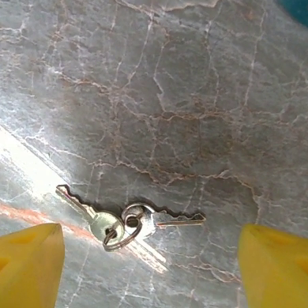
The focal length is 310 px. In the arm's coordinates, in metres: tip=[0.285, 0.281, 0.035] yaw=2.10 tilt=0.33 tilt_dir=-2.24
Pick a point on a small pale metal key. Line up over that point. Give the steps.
Small pale metal key: at (101, 226)
Where the gripper would land: (157, 209)
Gap right in the picture ≈ -0.022 m
Gap up in the picture ≈ -0.008 m
Picture right, in the arm's axes = (cos(yaw), sin(yaw)) = (cos(2.10), sin(2.10)) = (-0.505, 0.863)
Picture up, in the arm's axes = (-sin(yaw), cos(yaw)) = (-0.863, -0.505)
Move = gap right · picture right + gap up · picture up = -0.022 · (-0.505, 0.863) + (-0.008) · (-0.863, -0.505) = (0.018, -0.015) m
New position = tip + move = (0.285, 0.281) + (0.018, -0.015) = (0.303, 0.266) m
Length of the move = √(0.018² + (-0.015)²) = 0.023 m
Lined up before moving (within 0.02 m)? 0.023 ≥ 0.02, so no
